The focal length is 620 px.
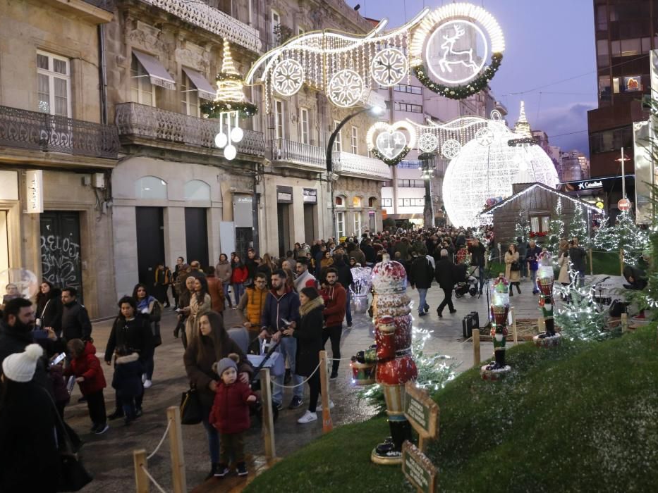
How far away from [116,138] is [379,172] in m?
20.7

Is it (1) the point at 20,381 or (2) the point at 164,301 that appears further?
(2) the point at 164,301

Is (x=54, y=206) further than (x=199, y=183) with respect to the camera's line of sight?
No

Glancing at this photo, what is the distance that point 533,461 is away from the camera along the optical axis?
3.93 meters

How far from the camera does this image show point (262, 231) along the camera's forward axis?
24.1 meters

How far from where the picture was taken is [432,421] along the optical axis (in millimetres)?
3636

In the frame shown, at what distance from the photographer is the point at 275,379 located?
24.5 ft

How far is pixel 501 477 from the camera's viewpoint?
3847 mm

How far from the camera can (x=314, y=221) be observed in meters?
29.5

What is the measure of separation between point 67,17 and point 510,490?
15.8 meters

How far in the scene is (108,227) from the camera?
16.7 metres

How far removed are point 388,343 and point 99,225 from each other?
13576mm

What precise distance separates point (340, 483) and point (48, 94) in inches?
552

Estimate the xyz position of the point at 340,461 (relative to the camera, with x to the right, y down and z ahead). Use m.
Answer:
(0.09, 1.68, 4.79)

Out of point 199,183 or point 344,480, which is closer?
point 344,480

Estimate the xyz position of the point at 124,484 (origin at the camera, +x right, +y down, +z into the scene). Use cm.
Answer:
(-186, 218, 561)

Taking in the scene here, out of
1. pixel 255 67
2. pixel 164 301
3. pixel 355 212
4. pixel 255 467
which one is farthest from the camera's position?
pixel 355 212

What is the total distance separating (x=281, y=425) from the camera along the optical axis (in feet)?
23.2

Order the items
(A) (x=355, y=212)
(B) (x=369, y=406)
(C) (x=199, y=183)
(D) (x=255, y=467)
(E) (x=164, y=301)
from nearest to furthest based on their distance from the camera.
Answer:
(D) (x=255, y=467)
(B) (x=369, y=406)
(E) (x=164, y=301)
(C) (x=199, y=183)
(A) (x=355, y=212)

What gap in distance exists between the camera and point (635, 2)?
5145 cm

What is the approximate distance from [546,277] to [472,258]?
44.8ft

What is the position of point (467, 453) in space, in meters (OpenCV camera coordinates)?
(0.98, 1.46, 4.33)

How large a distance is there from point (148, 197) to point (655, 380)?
52.9ft
